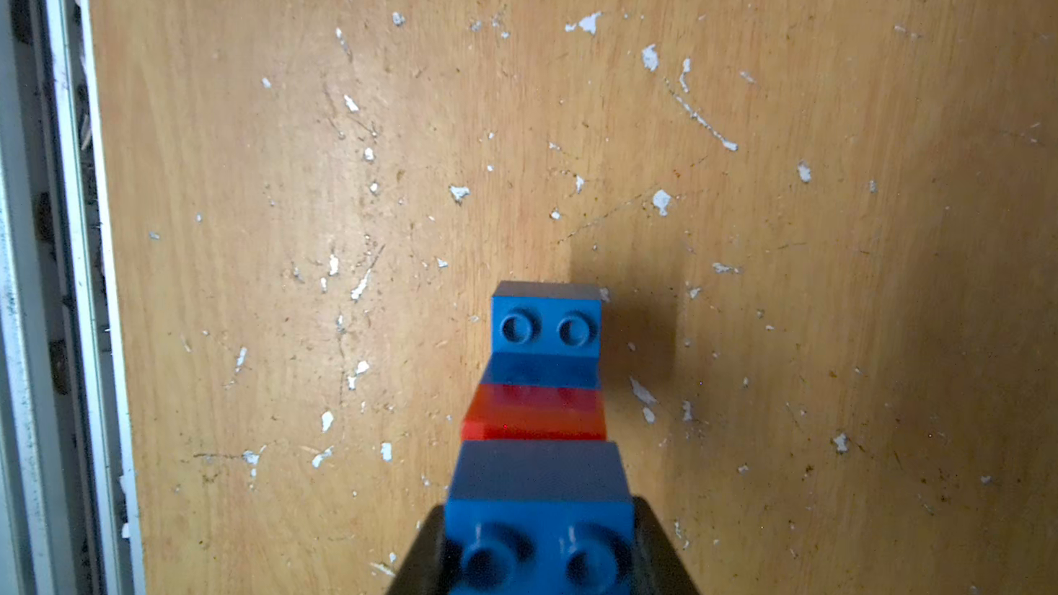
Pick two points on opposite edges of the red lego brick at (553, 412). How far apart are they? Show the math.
Physical size ≈ 3.0 cm
Endpoints: (467, 412), (604, 412)
Apparent size = 604 − 467 = 137 px
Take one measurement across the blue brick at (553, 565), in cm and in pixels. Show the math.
Physical size ≈ 2.6 cm
Endpoints: (460, 565), (629, 565)
Apparent size = 629 − 460 = 169 px
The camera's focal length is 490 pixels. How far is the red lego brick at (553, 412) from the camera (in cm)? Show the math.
Distance = focal length × physical size ÷ apparent size = 490 × 3.0 ÷ 137 = 10.7 cm
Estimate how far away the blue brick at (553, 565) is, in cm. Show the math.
Distance = focal length × physical size ÷ apparent size = 490 × 2.6 ÷ 169 = 7.5 cm
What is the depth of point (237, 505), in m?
0.23
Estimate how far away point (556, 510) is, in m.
0.08
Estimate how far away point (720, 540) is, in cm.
20.0
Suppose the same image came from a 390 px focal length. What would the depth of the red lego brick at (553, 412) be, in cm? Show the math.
Distance = focal length × physical size ÷ apparent size = 390 × 3.0 ÷ 137 = 8.5 cm
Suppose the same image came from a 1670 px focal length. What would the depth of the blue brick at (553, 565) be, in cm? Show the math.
Distance = focal length × physical size ÷ apparent size = 1670 × 2.6 ÷ 169 = 25.7 cm
